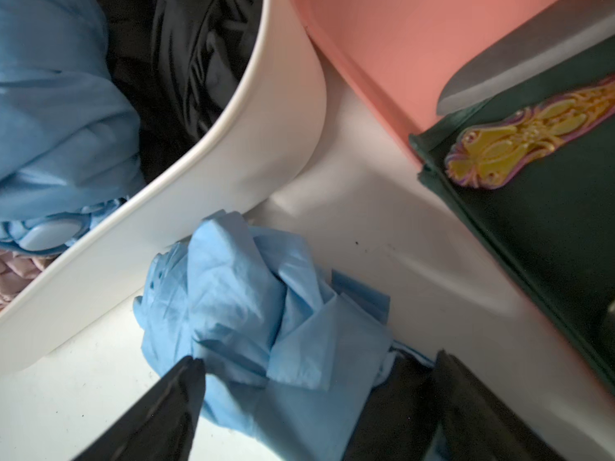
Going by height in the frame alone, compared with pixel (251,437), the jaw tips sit higher.
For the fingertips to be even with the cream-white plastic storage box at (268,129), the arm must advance 4.2 cm.
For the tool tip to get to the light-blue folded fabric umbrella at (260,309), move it 1.6 cm left, 2.8 cm up and 0.2 cm back.
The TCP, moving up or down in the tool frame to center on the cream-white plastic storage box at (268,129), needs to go 6.7 cm up.
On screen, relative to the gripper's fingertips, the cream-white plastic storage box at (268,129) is higher.
